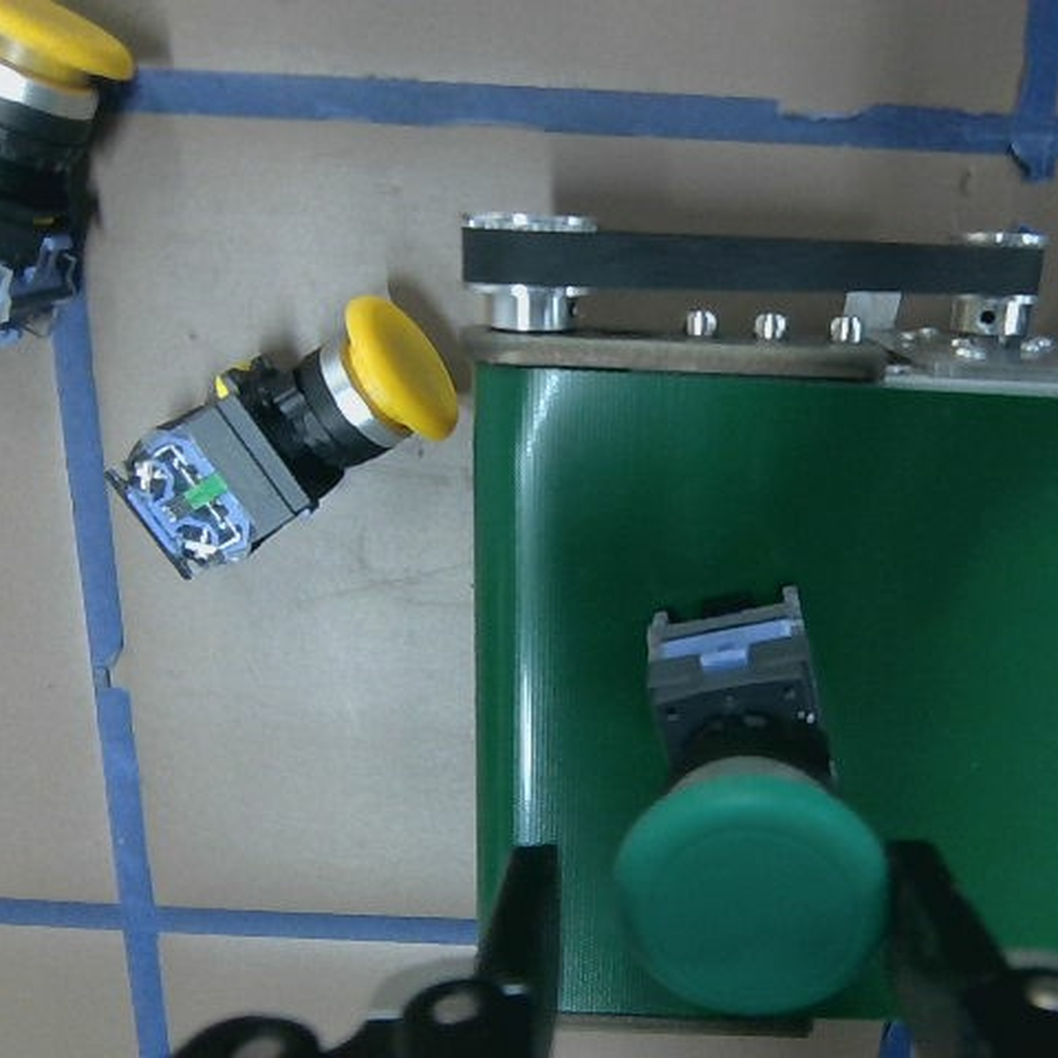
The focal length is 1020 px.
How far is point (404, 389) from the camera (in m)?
0.235
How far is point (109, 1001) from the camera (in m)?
0.327
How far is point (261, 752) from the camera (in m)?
0.300
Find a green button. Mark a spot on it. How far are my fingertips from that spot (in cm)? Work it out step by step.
Where the fingertips would meet: pixel (717, 899), depth ≈ 16.0 cm
Green button: pixel (748, 876), depth ≈ 14.0 cm
Ahead = object depth − fingertip depth = 14.0 − 16.0 = -2.0 cm
Right of the fingertips ≈ 0.3 cm
Down from the fingertips ≈ -1.0 cm
Distance = √(ahead² + right² + down²) = √((-2.0)² + 0.3² + (-1.0)²) = 2.3 cm
